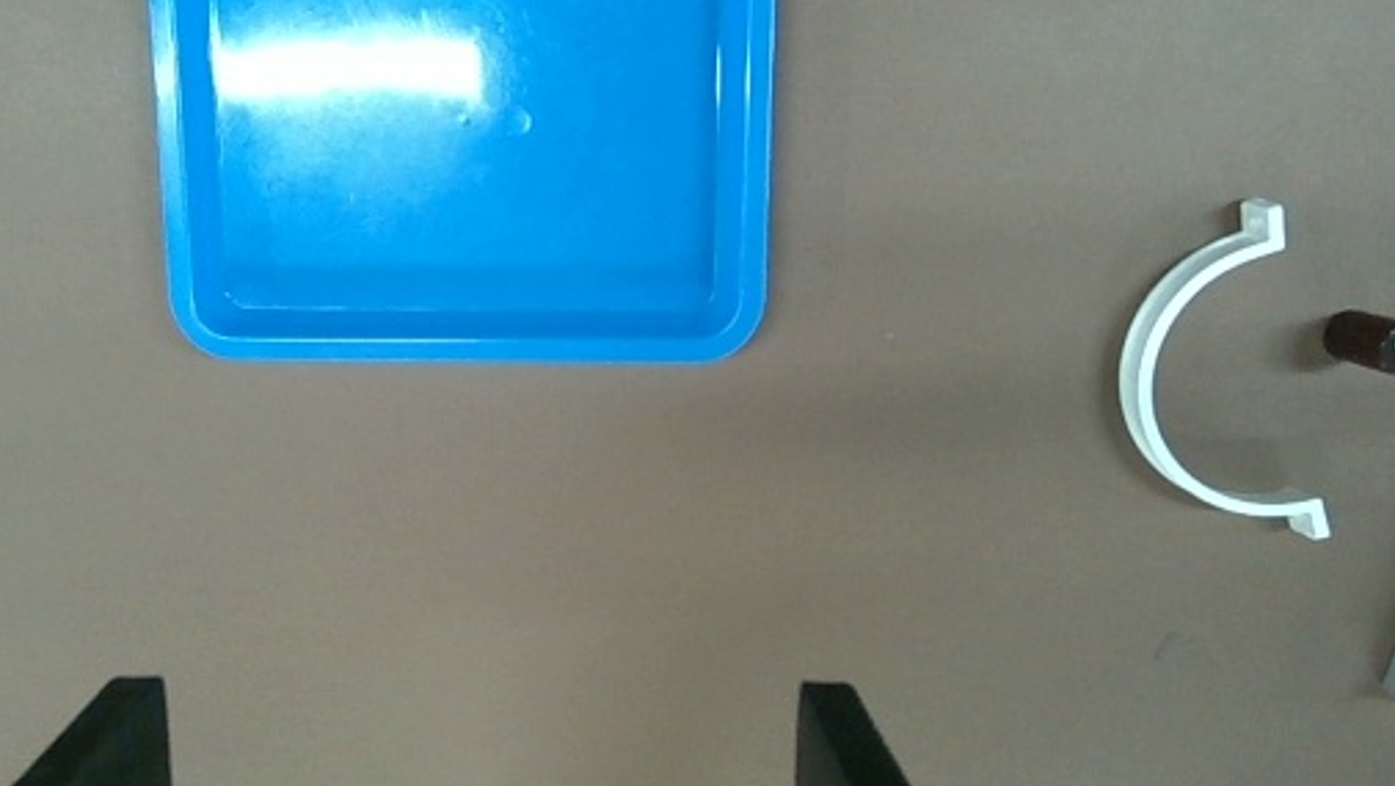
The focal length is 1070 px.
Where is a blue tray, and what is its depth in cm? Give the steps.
Location: (470, 92)
Edge pixels: (158, 110), (770, 110)
Size in the image = 770 - 158 = 612 px
True size ≈ 33.1 cm
Depth = focal length * true size / size in the image = 1070 * 33.1 / 612 = 57.9 cm
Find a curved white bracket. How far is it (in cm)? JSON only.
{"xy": [1261, 235], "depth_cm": 57.7}
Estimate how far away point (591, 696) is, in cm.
66.9
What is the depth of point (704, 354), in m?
0.593
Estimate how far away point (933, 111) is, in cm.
59.3
